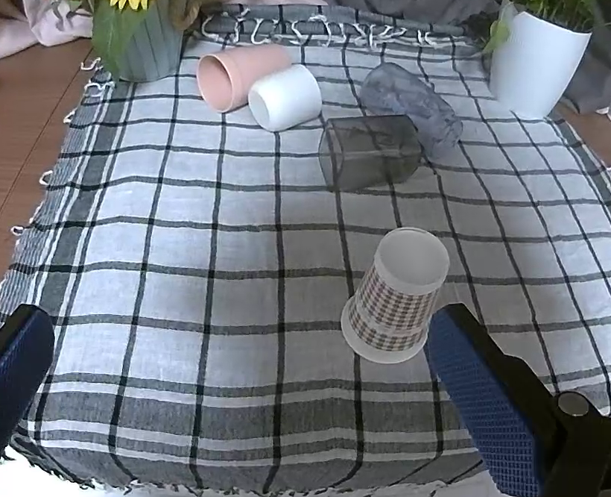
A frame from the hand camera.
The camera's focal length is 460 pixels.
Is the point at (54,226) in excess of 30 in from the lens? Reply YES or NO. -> NO
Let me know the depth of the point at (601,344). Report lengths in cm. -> 37 cm
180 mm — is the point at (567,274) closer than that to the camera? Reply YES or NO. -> NO
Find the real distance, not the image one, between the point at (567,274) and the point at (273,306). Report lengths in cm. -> 31 cm
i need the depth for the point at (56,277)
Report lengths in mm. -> 363 mm
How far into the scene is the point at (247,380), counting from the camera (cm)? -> 33 cm
